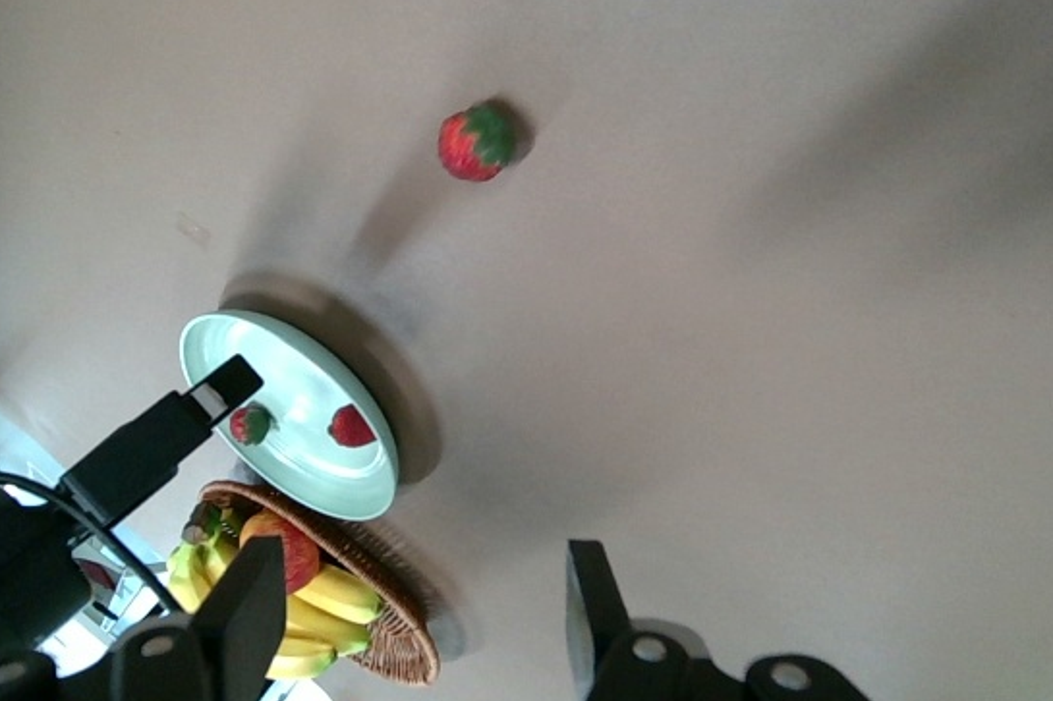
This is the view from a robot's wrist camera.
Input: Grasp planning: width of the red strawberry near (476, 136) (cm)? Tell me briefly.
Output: Looks like 3.2 centimetres.
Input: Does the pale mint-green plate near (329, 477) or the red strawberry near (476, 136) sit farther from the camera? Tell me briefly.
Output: The pale mint-green plate.
